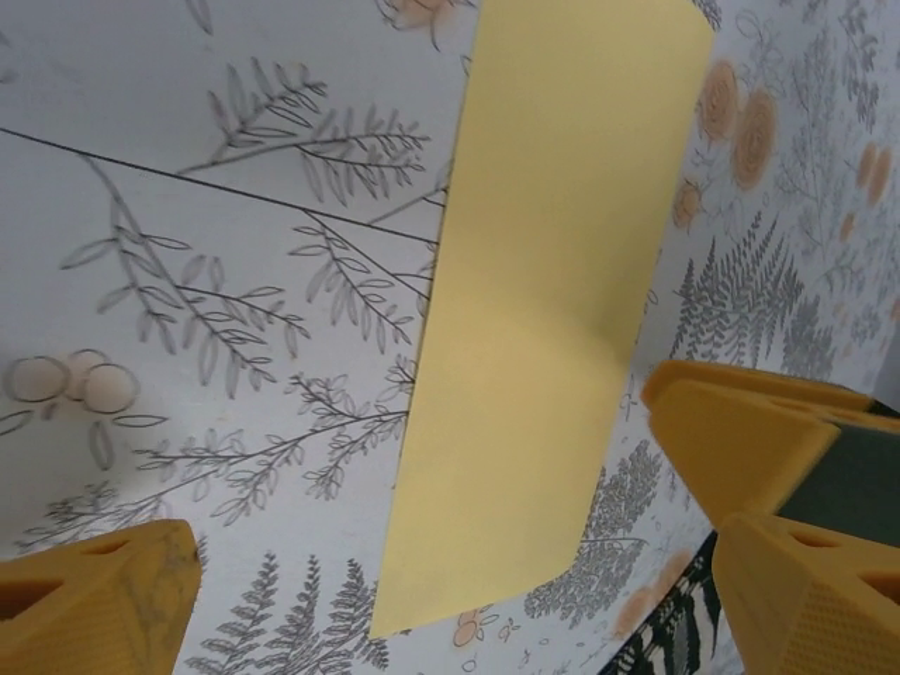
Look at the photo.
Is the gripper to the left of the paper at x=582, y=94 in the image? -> yes
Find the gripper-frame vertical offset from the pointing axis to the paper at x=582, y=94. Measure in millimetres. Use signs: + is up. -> 67
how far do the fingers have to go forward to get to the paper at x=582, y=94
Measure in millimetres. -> 102
